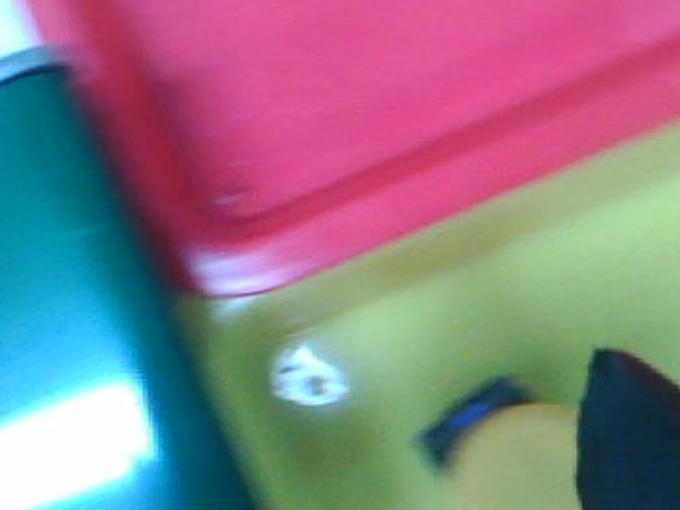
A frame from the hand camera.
Estimate the camera's range to the spot at x=165, y=264.
Answer:
10 inches
How much distance separates the camera from the spot at x=192, y=57?
Answer:
11 inches
Which is the closer of the two, the spot at x=12, y=317 or the spot at x=553, y=329?
Answer:
The spot at x=12, y=317
From the camera, how far is the spot at x=268, y=366?
Answer:
11 inches
Checking: how far is the spot at x=165, y=264 from the spot at x=116, y=40?
Answer:
3 inches
Are the camera and the spot at x=116, y=40 separated by more than 5 inches? Write 1 for yes and 0 for no.
Answer:
1
how far apart the spot at x=268, y=366 and the spot at x=12, y=317
Answer:
3 inches
